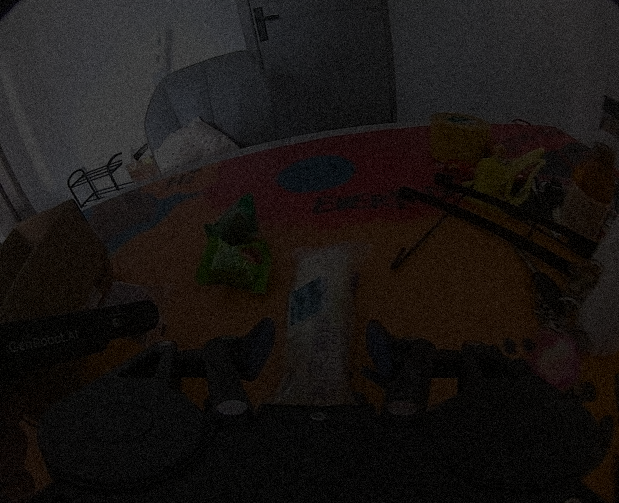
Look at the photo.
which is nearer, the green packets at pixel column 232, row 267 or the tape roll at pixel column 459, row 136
the green packets
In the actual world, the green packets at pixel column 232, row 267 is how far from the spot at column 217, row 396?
16.1 cm
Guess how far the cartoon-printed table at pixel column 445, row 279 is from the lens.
20.4 cm
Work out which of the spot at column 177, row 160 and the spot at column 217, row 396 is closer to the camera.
the spot at column 217, row 396
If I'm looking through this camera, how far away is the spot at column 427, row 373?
7.1 cm
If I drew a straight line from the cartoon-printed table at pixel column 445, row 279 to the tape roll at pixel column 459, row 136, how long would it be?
18.9 cm
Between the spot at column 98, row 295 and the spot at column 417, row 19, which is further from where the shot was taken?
the spot at column 417, row 19
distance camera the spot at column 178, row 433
4.5 cm
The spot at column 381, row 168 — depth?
33.2 cm
